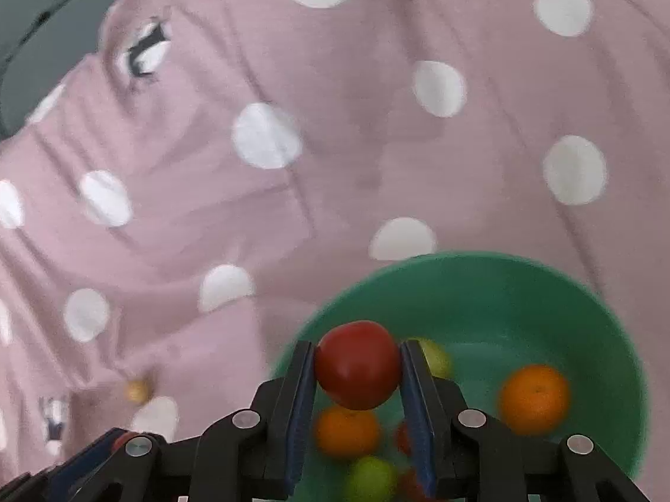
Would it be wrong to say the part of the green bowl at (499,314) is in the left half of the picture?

Yes

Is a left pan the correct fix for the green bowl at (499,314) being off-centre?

No

